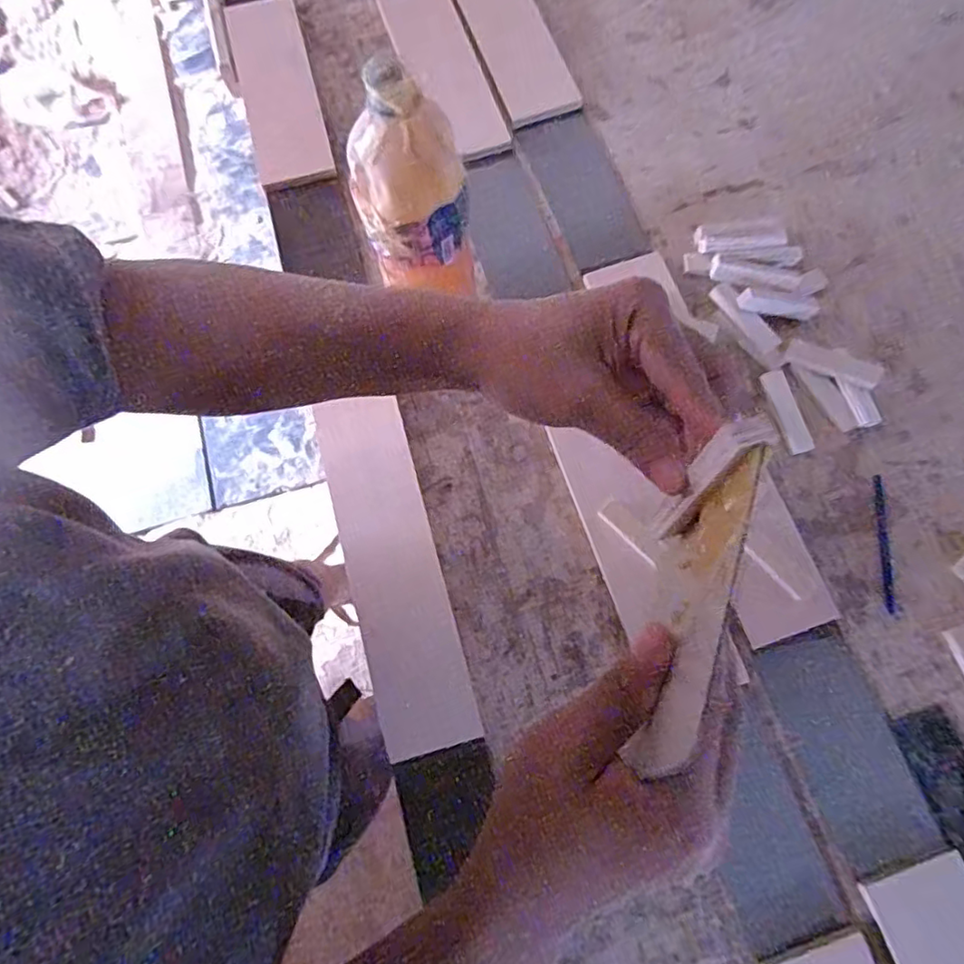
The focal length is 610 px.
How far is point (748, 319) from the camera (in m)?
0.641
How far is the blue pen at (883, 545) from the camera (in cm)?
59.5
